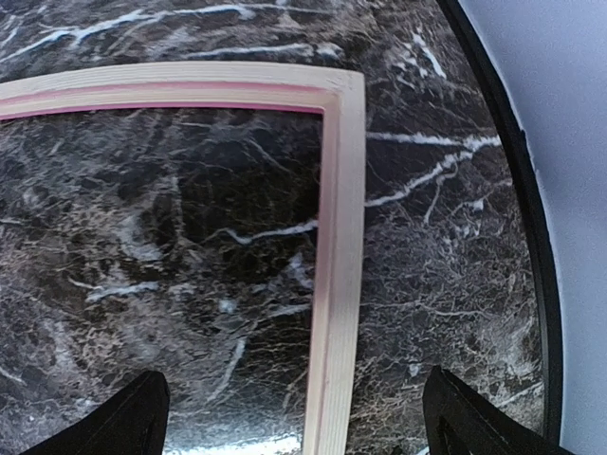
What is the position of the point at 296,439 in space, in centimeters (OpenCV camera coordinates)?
(0.1, 11.9, 15.7)

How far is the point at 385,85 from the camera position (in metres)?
0.185

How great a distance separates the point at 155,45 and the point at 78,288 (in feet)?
0.534

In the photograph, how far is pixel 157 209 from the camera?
16.9cm

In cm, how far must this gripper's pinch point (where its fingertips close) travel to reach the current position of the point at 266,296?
7.6

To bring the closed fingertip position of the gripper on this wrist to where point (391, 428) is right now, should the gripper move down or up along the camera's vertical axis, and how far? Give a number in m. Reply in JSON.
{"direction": "down", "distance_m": 0.066}

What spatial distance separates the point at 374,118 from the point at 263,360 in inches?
5.95

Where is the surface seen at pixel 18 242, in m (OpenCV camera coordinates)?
(-0.182, 0.009, 0.160)

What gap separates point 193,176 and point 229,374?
0.359ft

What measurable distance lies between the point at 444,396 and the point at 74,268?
0.638 ft

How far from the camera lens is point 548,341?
0.175 meters

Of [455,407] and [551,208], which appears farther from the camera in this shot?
[551,208]

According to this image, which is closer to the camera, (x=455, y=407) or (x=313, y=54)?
(x=455, y=407)

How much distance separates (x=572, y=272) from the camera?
20.7 cm

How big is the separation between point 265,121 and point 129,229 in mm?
98

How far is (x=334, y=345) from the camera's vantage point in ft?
0.488

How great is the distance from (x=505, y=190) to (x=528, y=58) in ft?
0.441

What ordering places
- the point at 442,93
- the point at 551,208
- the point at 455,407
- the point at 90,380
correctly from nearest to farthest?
the point at 455,407, the point at 90,380, the point at 442,93, the point at 551,208

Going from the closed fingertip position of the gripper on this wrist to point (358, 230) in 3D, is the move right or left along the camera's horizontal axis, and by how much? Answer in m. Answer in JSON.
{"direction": "right", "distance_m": 0.032}

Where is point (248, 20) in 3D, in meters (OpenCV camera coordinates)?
(-0.032, -0.140, 0.187)

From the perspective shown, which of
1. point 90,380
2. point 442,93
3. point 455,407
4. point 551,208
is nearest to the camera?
point 455,407

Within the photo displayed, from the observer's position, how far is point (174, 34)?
18.3 centimetres

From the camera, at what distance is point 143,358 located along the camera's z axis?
15.8 cm

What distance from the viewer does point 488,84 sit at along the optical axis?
0.200m

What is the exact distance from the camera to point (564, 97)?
179 millimetres

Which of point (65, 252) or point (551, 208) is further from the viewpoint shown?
point (551, 208)

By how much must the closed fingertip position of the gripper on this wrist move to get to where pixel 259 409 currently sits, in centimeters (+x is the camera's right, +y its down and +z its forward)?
(-2.0, 4.8, 6.5)
